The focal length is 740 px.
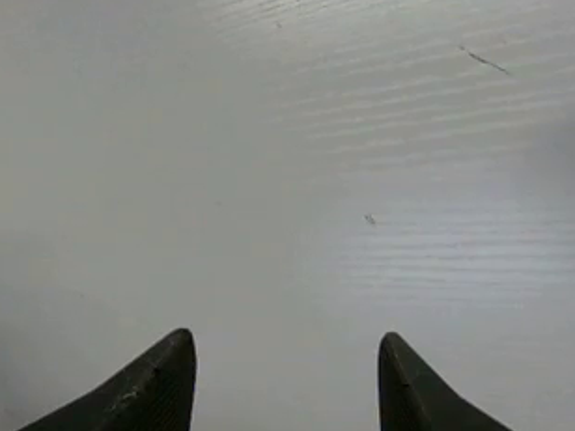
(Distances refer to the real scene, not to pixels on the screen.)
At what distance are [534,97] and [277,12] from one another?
0.300 ft

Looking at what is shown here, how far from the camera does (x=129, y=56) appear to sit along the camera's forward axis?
29.5cm

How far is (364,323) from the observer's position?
11.37 inches

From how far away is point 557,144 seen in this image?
22.3cm

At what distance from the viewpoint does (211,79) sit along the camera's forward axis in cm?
27.9

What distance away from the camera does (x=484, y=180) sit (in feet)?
0.788

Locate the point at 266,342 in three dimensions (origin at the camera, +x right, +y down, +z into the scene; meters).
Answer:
(-0.009, 0.056, 0.321)

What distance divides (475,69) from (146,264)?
0.179 metres

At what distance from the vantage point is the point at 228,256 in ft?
1.022

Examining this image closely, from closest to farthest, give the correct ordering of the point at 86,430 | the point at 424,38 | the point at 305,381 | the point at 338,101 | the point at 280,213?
the point at 86,430, the point at 424,38, the point at 338,101, the point at 280,213, the point at 305,381

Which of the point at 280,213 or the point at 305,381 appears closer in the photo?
the point at 280,213

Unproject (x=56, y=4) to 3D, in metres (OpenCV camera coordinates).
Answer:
(-0.093, -0.085, 0.303)

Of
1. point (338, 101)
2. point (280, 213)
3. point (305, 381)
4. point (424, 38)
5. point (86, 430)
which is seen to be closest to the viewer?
point (86, 430)

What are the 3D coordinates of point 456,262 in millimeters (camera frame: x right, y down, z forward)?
(60, 17, 257)

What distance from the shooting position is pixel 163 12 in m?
0.278

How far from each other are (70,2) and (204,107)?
7.1cm

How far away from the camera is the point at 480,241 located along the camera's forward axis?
0.818 feet

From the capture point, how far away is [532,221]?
23.7 centimetres

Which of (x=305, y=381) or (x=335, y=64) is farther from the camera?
(x=305, y=381)

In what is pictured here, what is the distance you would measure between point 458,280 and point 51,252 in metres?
0.212

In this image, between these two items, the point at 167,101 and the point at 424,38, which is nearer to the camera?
the point at 424,38

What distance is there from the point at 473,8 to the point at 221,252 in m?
0.147

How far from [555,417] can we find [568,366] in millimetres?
24
